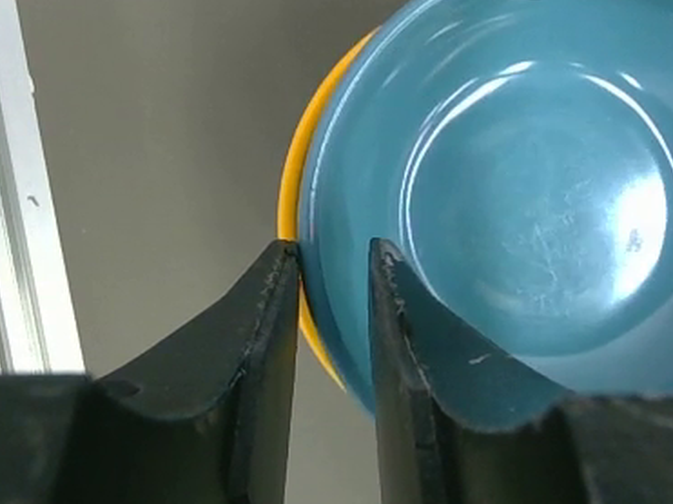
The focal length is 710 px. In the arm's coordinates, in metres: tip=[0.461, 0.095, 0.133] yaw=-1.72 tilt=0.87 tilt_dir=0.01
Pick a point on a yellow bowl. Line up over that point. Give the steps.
Yellow bowl: pixel (311, 329)
Going straight down, the gripper lands at: (331, 257)
Offset right in the image ~ -0.003 m
Offset up in the image ~ -0.015 m
Image right, in the arm's axes = (cos(yaw), sin(yaw)) = (cos(-1.72), sin(-1.72)) = (-0.149, -0.989)
Image up, in the arm's axes = (-sin(yaw), cos(yaw)) = (0.989, -0.149)
Move = offset right * image right + offset up * image up = -0.003 * (-0.149, -0.989) + (-0.015) * (0.989, -0.149) = (-0.014, 0.005) m
Goal = tip + move = (0.461, 0.095) + (-0.014, 0.005) = (0.447, 0.100) m
Length of the move = sqrt((-0.014)**2 + 0.005**2) = 0.015 m
Already lined up (within 0.02 m)? 0.015 < 0.02, so yes
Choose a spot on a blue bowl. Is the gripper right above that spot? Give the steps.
Blue bowl: pixel (614, 151)
Going straight down, the gripper lands at: (331, 257)
Offset right in the image ~ 0.062 m
Offset up in the image ~ 0.021 m
Image right, in the arm's axes = (cos(yaw), sin(yaw)) = (cos(-1.72), sin(-1.72)) = (-0.149, -0.989)
Image up, in the arm's axes = (-sin(yaw), cos(yaw)) = (0.989, -0.149)
Move = offset right * image right + offset up * image up = 0.062 * (-0.149, -0.989) + 0.021 * (0.989, -0.149) = (0.012, -0.064) m
Goal = tip + move = (0.461, 0.095) + (0.012, -0.064) = (0.473, 0.031) m
Length of the move = sqrt(0.012**2 + (-0.064)**2) = 0.065 m
Lined up (within 0.02 m)? 0.065 >= 0.02, so no
